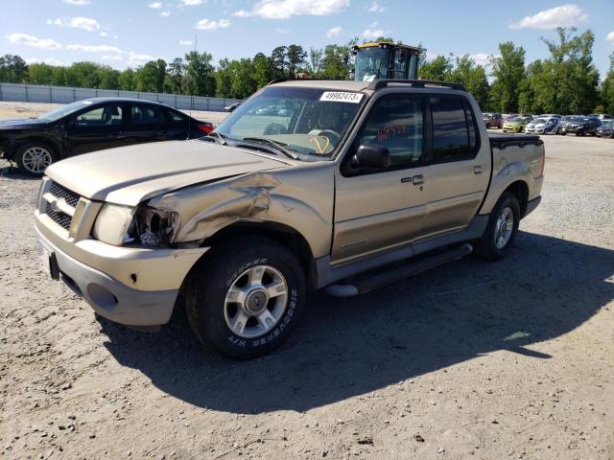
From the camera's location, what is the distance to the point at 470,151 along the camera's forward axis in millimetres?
5129

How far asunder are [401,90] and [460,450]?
9.75 feet

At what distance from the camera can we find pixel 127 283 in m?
2.90

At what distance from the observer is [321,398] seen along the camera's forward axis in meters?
3.09

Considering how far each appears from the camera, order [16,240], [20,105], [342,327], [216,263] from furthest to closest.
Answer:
[20,105] → [16,240] → [342,327] → [216,263]

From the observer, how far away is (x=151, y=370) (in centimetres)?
332

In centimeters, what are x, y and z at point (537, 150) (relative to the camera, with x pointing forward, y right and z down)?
(634, 295, -101)

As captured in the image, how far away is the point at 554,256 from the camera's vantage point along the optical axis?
253 inches

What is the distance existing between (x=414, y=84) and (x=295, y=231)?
2.02m

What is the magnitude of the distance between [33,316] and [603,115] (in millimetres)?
74659

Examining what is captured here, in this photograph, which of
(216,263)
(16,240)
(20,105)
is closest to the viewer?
(216,263)

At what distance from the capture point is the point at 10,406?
286cm

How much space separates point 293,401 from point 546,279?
3765 millimetres

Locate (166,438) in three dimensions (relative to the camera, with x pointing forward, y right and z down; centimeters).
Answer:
(267, -76, 113)

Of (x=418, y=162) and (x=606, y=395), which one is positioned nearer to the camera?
(x=606, y=395)

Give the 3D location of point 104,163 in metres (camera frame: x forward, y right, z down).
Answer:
(3.61, -1.48, -0.49)

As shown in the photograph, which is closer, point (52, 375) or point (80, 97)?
point (52, 375)

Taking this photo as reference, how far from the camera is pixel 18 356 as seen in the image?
337cm

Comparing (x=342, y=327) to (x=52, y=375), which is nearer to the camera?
(x=52, y=375)

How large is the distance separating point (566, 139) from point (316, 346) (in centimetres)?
3627

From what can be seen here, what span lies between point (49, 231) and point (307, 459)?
2335 mm

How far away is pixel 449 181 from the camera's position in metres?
4.79

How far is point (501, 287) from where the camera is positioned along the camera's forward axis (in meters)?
5.20
